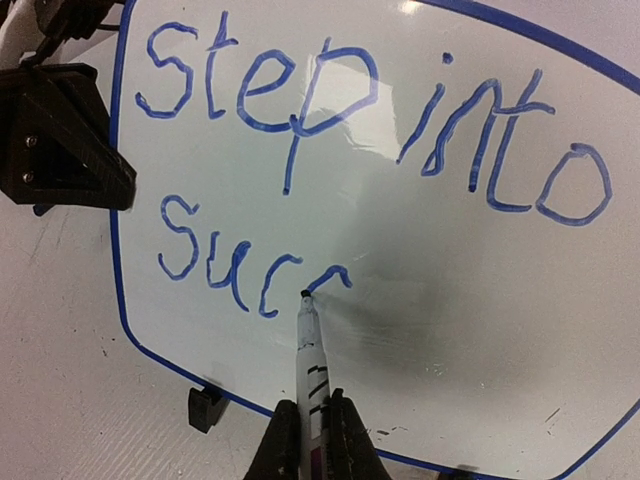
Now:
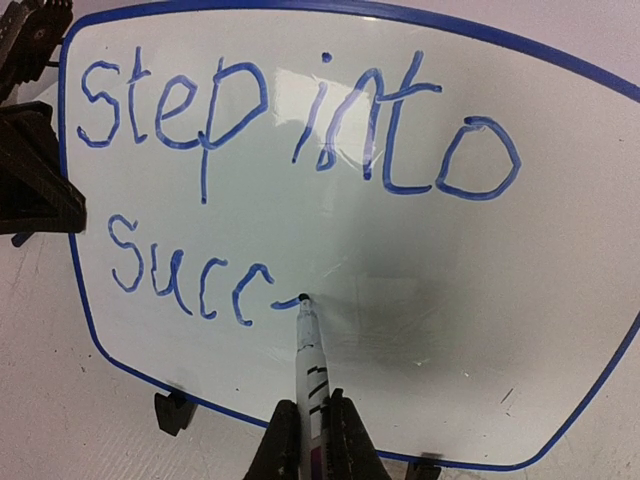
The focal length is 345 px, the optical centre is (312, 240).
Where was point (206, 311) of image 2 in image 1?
[266, 309]
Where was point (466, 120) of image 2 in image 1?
[572, 146]
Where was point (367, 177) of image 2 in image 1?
[472, 189]
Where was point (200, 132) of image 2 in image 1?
[293, 116]
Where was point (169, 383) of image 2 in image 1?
[204, 378]
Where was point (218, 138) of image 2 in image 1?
[314, 125]
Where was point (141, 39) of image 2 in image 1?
[229, 3]
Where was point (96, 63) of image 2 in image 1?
[169, 24]
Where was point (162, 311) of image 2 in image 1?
[212, 304]
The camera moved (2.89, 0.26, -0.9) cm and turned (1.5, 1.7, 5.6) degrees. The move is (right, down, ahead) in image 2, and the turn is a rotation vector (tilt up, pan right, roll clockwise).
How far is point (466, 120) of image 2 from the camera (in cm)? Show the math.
In image 1: (572, 146)
Lens distortion: too large to triangulate
Depth ~ 9.9 cm
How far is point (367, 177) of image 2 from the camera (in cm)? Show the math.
In image 1: (472, 189)
Lens distortion: too large to triangulate
Depth ~ 11.5 cm
